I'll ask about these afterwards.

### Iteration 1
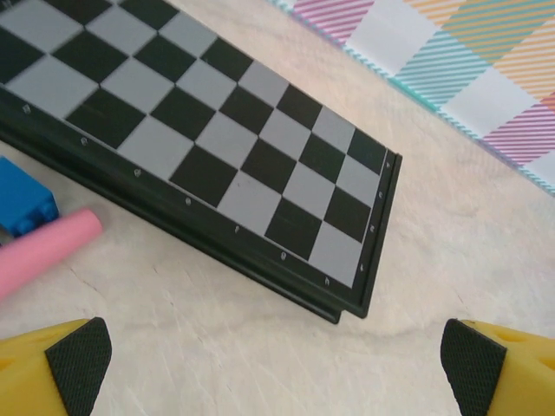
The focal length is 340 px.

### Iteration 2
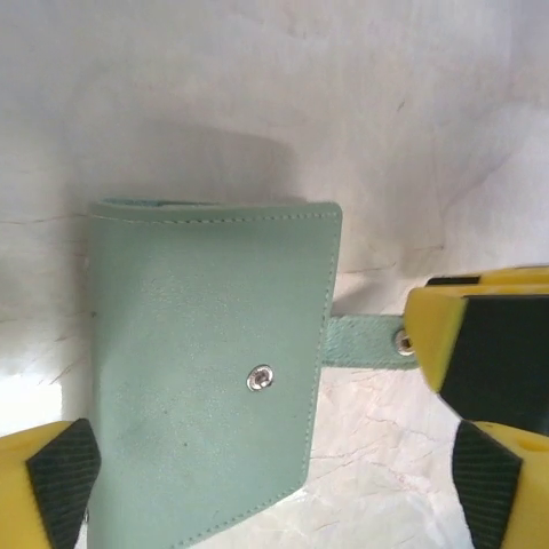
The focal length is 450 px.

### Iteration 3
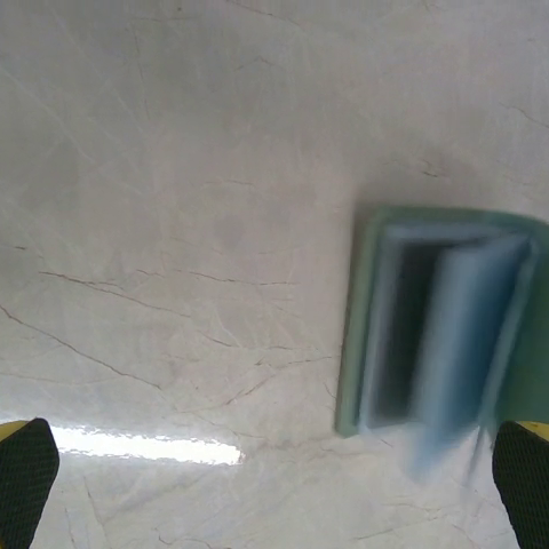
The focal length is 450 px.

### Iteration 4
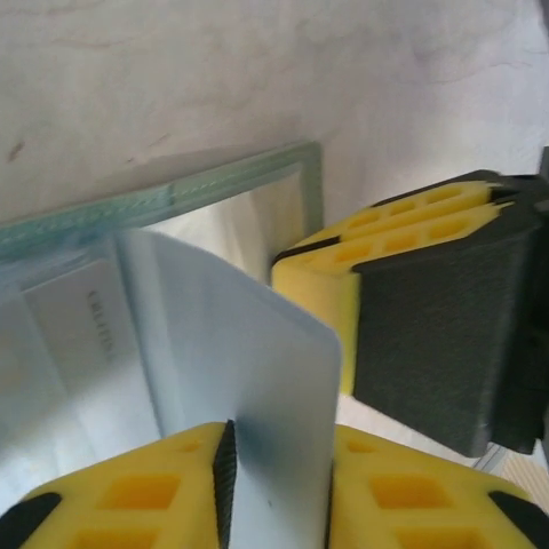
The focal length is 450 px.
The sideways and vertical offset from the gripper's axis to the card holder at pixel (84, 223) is four centimetres to the left and four centimetres up.
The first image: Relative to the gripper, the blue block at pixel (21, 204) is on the left.
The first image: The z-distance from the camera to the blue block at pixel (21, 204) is twenty-one centimetres.
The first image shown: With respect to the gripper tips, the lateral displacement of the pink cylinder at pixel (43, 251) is fourteen centimetres to the left.
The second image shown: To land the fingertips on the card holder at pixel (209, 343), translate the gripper two centimetres to the left, one centimetre up and three centimetres forward.
